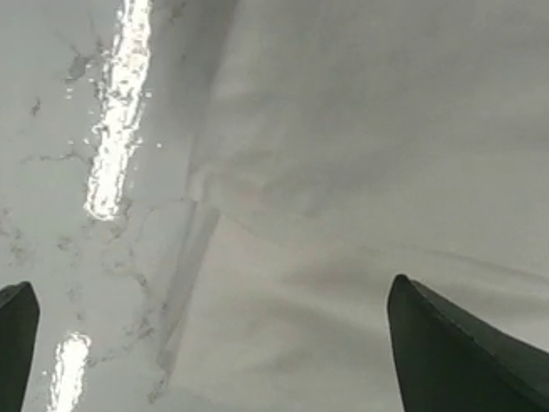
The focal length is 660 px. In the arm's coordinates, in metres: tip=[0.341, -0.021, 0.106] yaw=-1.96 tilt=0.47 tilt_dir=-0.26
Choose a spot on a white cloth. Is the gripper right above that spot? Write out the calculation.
White cloth: pixel (481, 81)
Spot straight below the gripper: (230, 163)
Gap right in the image: about 0.083 m
Gap up in the image: about 0.031 m
Image right, in the arm's axes = (cos(yaw), sin(yaw)) = (cos(-1.96), sin(-1.96)) = (-0.379, -0.925)
Image up, in the arm's axes = (-sin(yaw), cos(yaw)) = (0.925, -0.379)
Move = gap right * image right + gap up * image up = 0.083 * (-0.379, -0.925) + 0.031 * (0.925, -0.379) = (-0.003, -0.089) m
New position = tip + move = (0.341, -0.021) + (-0.003, -0.089) = (0.338, -0.110) m
Length of the move = sqrt((-0.003)^2 + (-0.089)^2) = 0.089 m
Lined up (within 0.02 m)? 0.089 >= 0.02, so no
